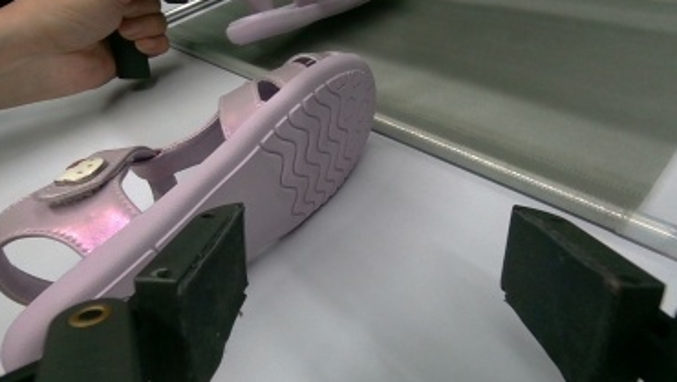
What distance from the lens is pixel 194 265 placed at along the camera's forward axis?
7.0cm

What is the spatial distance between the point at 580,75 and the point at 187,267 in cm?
26.3

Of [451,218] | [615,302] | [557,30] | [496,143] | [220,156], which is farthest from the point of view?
[557,30]

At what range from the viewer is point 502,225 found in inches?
6.85

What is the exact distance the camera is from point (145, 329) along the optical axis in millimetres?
66

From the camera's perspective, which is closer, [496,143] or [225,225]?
[225,225]

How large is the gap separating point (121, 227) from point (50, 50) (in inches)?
8.52

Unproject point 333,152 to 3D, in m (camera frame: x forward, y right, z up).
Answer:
(0.174, -0.002, 0.017)

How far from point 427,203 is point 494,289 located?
52mm

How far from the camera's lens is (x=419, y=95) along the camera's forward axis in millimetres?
254

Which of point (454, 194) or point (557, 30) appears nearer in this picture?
point (454, 194)

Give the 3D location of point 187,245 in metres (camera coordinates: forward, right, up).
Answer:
(0.077, -0.029, -0.011)

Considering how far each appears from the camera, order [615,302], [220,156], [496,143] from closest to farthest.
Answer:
[615,302], [220,156], [496,143]

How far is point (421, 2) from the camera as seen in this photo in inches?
14.25

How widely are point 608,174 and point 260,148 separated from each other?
0.524 feet

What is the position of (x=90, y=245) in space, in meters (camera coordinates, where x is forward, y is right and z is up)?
(0.119, -0.075, -0.017)

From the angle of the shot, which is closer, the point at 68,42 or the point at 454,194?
the point at 454,194

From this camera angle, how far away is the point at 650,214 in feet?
0.55

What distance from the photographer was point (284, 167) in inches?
5.91

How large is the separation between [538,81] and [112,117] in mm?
297

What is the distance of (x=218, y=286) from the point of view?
79 millimetres

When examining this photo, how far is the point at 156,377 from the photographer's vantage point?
0.225ft

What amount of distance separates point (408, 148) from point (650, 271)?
0.12 m
